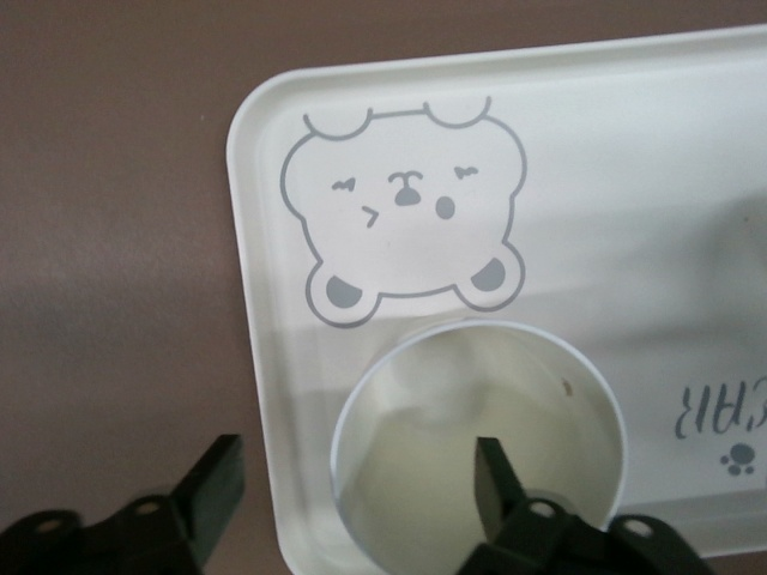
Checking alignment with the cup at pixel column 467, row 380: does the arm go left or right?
right

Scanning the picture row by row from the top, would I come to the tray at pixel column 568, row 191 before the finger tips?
yes

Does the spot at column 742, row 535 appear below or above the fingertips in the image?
below

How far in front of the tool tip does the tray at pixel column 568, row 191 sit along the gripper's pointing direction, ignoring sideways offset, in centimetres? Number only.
4.3

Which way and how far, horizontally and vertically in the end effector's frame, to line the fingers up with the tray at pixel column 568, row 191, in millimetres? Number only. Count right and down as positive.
88, -102

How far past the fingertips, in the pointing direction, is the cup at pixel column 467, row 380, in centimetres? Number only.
3.4

